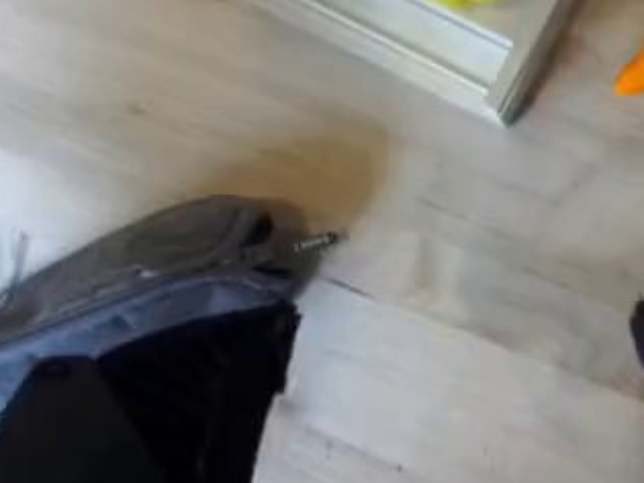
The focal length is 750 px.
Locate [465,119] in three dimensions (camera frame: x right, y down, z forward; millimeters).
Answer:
(84, -72, 433)

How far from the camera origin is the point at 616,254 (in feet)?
1.33

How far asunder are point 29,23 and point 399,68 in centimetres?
24.7

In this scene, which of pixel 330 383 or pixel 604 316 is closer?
pixel 604 316

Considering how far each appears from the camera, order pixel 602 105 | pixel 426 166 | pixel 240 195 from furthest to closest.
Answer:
pixel 240 195 > pixel 426 166 > pixel 602 105

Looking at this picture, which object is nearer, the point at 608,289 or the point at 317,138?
the point at 608,289

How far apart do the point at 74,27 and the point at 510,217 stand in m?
0.30

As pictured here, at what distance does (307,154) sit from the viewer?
46.4 centimetres

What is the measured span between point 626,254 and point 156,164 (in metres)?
0.29

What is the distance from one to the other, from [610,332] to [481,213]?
0.10 metres

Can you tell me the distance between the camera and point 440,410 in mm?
442

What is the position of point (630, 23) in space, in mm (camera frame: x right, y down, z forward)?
(173, -124, 402)

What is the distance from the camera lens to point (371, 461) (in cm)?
45.7

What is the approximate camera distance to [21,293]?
1.514 feet

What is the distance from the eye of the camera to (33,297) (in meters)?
0.45

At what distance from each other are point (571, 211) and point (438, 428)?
15.2 centimetres

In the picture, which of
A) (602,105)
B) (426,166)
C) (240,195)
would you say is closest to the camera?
(602,105)

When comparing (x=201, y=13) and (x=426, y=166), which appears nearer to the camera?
(x=426, y=166)

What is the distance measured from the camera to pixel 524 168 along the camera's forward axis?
1.387 feet

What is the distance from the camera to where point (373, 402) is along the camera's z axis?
0.46 metres

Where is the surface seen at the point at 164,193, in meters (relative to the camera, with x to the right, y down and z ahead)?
(-0.096, -0.030, 0.496)

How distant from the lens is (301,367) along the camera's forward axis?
0.47 m

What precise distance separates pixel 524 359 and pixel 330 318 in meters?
0.12
